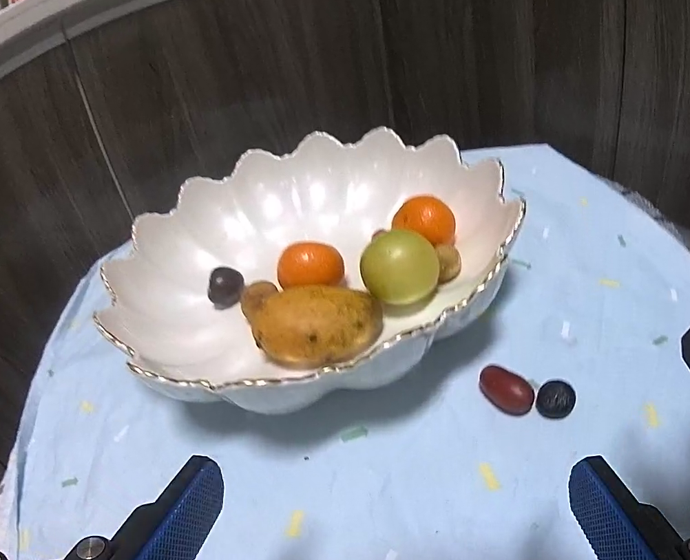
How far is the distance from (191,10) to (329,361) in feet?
1.536

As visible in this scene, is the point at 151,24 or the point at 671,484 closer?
the point at 671,484

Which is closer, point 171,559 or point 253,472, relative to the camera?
point 171,559

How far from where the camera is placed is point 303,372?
23.9 cm

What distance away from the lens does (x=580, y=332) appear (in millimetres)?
227

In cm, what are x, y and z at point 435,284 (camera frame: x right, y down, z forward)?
(5.5, 0.2, 25.5)

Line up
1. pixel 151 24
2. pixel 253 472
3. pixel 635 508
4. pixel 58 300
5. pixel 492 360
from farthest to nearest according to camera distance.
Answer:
pixel 58 300
pixel 151 24
pixel 492 360
pixel 253 472
pixel 635 508

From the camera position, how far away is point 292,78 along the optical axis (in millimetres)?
551

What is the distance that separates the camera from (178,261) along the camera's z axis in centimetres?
32.5

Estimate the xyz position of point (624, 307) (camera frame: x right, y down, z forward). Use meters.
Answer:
(0.182, 0.013, 0.233)

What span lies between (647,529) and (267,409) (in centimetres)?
15.5

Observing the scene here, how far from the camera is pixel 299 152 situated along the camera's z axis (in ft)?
1.252

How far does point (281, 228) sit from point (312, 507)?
247 mm

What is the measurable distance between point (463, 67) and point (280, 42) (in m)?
0.250

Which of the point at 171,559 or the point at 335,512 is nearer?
the point at 171,559

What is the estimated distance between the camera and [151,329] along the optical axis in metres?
0.258

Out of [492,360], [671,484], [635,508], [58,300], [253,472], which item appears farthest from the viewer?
[58,300]

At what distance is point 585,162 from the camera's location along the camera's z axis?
1.445ft

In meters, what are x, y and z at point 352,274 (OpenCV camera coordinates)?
(0.005, -0.004, 0.310)

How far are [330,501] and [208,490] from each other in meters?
0.103

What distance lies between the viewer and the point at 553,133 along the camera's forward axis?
457 mm

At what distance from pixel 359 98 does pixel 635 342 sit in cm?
55.6

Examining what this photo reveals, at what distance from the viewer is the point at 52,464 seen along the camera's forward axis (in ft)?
0.725
